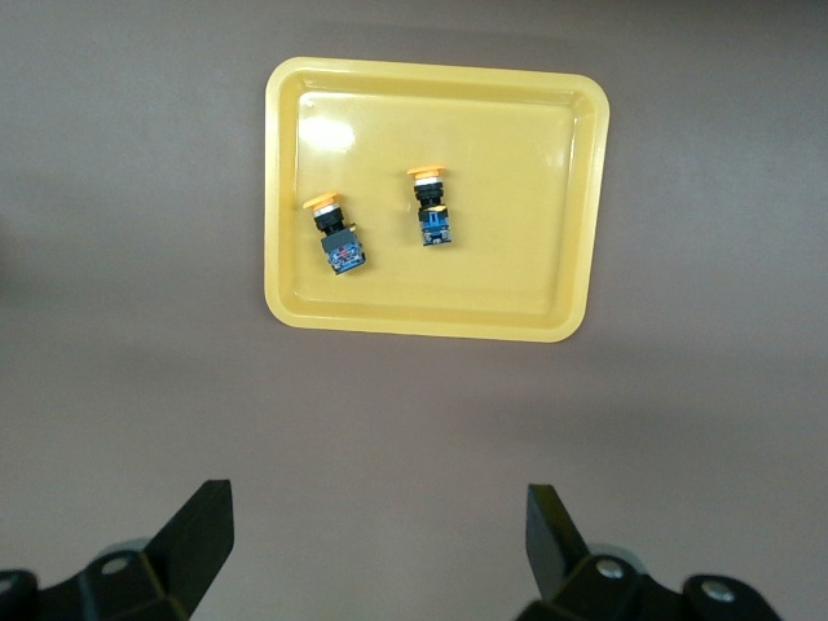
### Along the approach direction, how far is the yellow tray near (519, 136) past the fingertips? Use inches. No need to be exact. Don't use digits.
fifteen inches

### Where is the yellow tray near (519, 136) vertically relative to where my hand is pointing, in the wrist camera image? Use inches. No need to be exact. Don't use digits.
up by eight inches

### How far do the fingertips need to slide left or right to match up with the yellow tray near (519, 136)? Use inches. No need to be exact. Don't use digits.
right by five inches

